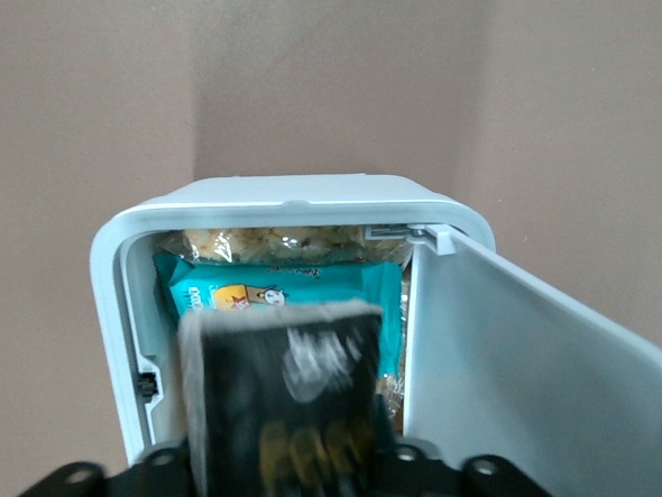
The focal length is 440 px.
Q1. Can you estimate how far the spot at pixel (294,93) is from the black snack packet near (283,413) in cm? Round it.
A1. My estimate is 20 centimeters.

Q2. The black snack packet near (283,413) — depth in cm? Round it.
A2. Maybe 10 centimeters.

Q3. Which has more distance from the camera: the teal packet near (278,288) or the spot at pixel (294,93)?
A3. I think the spot at pixel (294,93).

